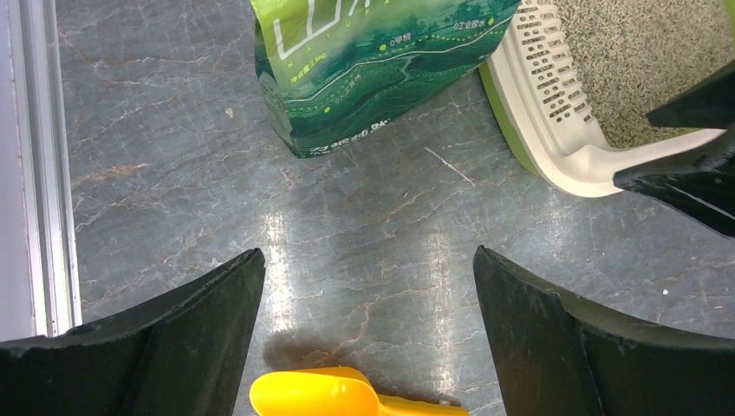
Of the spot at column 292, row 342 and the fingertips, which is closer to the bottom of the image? the spot at column 292, row 342
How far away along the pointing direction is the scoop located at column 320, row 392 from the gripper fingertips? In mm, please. 9 millimetres
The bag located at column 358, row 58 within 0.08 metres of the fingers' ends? no
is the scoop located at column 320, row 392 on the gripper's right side no
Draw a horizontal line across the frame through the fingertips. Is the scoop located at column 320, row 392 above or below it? below
